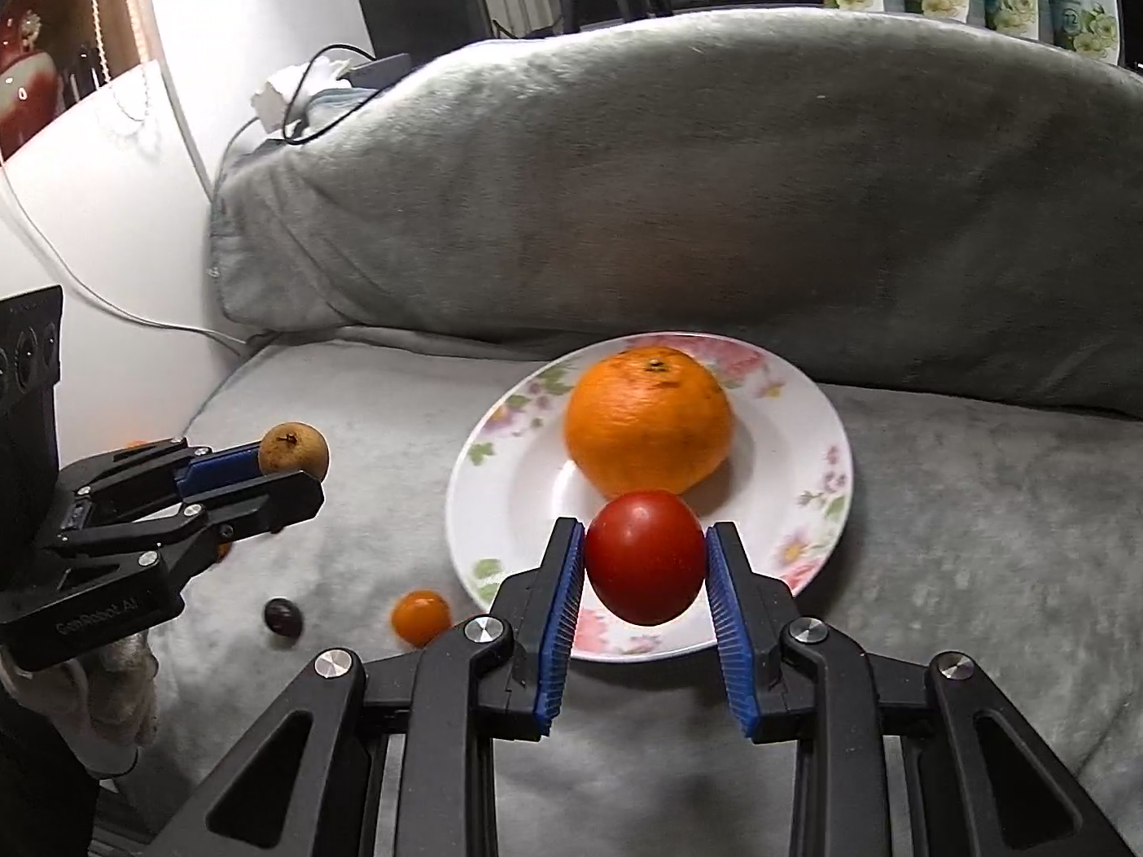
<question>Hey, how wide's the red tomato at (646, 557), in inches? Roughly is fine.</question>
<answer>That'd be about 1 inch.</answer>
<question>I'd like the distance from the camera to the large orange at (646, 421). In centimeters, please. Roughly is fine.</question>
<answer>It's about 20 centimeters away.</answer>
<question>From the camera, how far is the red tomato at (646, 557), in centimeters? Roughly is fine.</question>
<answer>Around 11 centimeters.</answer>
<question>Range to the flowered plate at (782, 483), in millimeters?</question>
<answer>Depth: 213 millimeters.</answer>
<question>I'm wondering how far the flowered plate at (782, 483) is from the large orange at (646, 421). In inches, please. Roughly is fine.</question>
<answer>Around 3 inches.</answer>
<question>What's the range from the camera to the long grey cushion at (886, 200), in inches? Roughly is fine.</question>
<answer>The camera is 7 inches from the long grey cushion at (886, 200).</answer>
